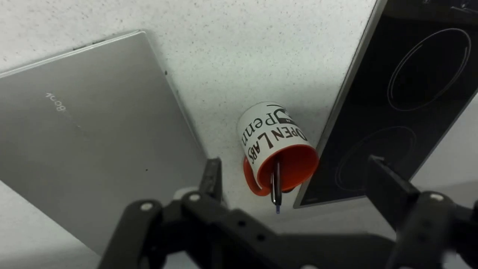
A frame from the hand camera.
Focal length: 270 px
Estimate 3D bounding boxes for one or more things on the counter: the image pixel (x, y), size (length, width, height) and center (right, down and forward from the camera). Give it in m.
white and orange mug: [267, 133]; [0.100, 0.090, 0.099]; [0.041, 0.019, 0.383] m

